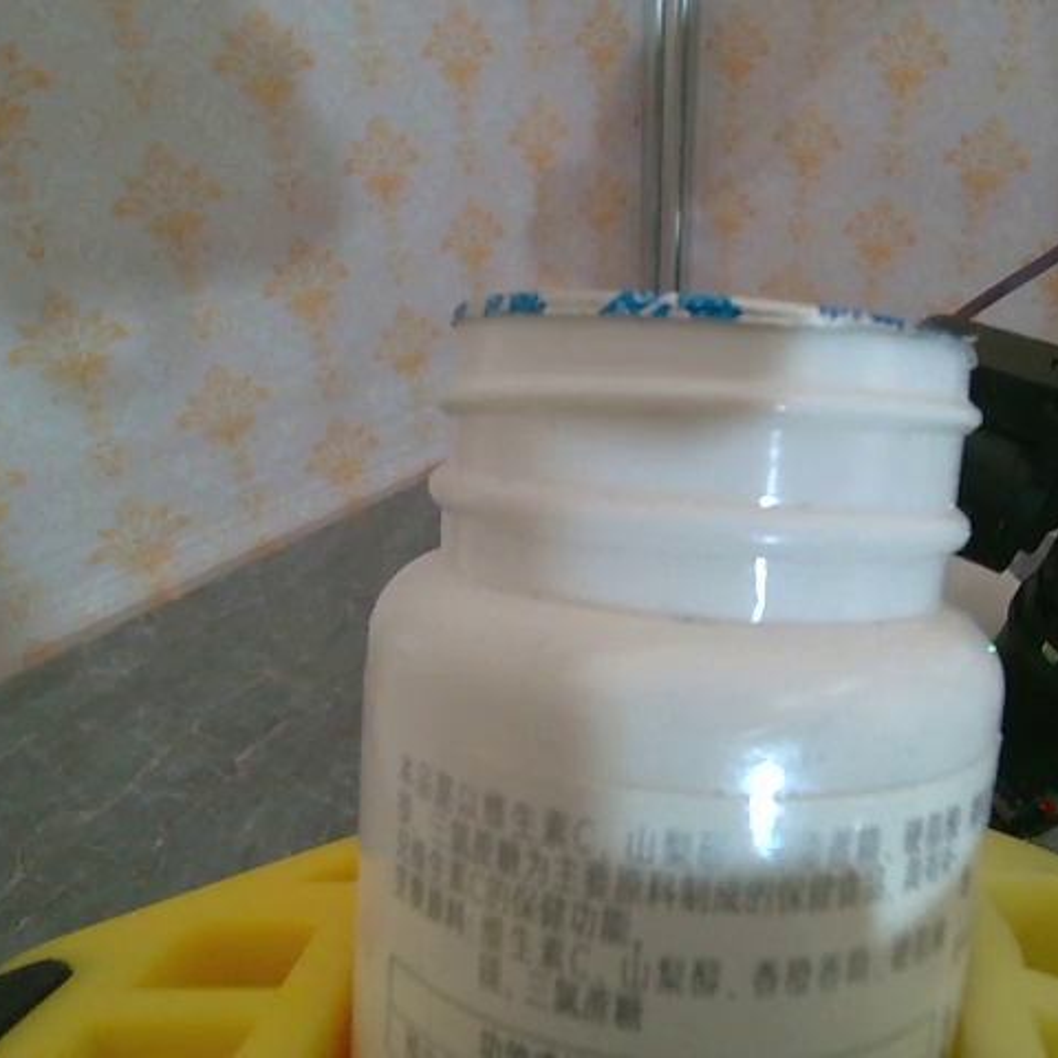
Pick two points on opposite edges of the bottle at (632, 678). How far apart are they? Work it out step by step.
True size ≈ 4.4 cm
Edges: (366, 670), (1001, 690)
Size in the image = √((1001 − 366)² + (690 − 670)²) = 635 px
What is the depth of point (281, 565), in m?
0.565
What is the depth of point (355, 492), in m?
0.636
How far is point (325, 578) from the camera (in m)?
0.553
